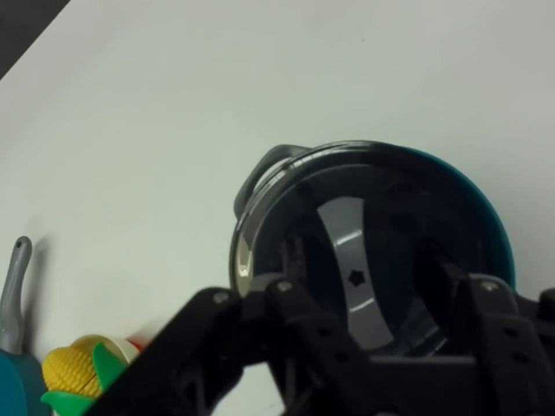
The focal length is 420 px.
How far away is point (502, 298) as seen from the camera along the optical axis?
0.116 metres

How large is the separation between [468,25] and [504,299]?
0.197 metres

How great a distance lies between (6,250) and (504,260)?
428mm

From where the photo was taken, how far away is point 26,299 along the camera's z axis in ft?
1.288

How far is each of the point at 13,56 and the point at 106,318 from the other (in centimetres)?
93.6

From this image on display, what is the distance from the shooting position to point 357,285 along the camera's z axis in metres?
0.178

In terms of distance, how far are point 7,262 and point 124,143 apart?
17.4 centimetres

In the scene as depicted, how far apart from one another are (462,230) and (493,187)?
9.2cm

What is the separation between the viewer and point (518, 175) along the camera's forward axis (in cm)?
23.3

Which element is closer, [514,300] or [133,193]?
[514,300]

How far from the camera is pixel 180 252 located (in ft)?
1.062

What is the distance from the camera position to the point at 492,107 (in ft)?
0.793

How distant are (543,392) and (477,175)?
0.187m

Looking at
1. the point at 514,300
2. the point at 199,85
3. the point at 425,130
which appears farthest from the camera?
the point at 199,85

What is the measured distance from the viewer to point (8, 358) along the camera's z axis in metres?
0.359

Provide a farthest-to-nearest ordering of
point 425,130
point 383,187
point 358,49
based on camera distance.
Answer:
1. point 358,49
2. point 425,130
3. point 383,187

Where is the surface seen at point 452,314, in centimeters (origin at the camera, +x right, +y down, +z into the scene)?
(5.5, 3.4, 13.4)

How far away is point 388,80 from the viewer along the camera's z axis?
0.881 ft

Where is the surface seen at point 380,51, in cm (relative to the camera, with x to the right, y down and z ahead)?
(6.6, -10.1, 27.2)

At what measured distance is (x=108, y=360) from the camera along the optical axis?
295 mm

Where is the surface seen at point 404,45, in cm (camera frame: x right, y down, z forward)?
(8.0, -10.2, 26.6)

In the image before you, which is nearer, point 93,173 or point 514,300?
point 514,300

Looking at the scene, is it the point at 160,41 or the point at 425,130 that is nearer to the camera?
the point at 425,130
